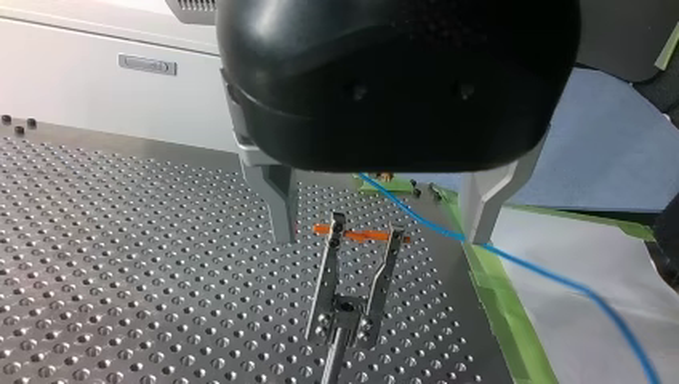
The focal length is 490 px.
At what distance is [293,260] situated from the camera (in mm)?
459

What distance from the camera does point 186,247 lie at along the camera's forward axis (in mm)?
445

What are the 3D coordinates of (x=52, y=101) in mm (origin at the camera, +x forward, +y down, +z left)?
(1063, -230, 638)

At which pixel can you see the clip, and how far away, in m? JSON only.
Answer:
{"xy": [345, 308], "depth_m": 0.216}

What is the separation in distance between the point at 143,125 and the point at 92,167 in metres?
0.596

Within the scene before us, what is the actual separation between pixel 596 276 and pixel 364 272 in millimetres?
304

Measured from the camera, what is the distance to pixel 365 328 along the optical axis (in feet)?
0.708

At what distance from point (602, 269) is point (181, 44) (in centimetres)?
89.1

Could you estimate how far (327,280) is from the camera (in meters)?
0.204

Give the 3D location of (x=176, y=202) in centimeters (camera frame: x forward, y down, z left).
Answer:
(51.6, -0.5, 17.8)

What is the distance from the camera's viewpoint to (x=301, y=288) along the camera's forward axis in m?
0.423

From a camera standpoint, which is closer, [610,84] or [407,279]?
[407,279]

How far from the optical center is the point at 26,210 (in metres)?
0.448

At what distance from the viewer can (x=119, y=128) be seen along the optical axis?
109.9cm

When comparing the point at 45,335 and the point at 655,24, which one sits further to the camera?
the point at 655,24

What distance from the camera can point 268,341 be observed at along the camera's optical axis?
1.177 ft

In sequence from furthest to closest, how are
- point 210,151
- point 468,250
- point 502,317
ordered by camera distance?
point 210,151
point 468,250
point 502,317

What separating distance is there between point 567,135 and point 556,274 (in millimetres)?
421
